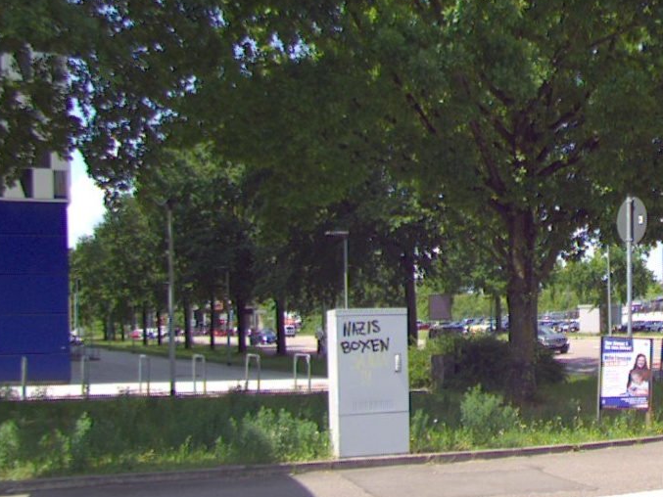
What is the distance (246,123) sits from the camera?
17432 millimetres

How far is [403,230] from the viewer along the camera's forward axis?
35.6m

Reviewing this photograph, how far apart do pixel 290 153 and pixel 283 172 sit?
1.79 metres

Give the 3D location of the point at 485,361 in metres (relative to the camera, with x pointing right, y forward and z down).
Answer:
(3.81, 23.76, 2.68)

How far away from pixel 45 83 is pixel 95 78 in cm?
596

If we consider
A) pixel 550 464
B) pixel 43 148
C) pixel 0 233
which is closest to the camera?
pixel 550 464

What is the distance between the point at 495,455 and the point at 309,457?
1.94m

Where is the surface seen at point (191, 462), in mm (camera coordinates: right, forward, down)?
(-1325, 9660, 2001)

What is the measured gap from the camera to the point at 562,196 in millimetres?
17619

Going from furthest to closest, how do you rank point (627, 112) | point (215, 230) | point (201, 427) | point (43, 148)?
point (215, 230)
point (43, 148)
point (627, 112)
point (201, 427)

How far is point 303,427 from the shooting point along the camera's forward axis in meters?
11.7

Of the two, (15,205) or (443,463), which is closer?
(443,463)

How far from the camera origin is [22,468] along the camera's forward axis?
391 inches

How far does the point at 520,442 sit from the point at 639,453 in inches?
50.8

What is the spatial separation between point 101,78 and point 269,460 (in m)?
4.88

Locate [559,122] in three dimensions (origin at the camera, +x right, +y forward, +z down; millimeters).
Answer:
(4723, 19879, -2526)

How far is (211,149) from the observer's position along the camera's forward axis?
1663cm

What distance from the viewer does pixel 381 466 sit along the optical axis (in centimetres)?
942

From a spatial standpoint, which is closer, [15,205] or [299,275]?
[15,205]

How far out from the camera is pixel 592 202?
17.2m

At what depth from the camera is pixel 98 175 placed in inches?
584

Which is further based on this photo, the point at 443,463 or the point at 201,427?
the point at 201,427

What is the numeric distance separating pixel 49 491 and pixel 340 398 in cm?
270
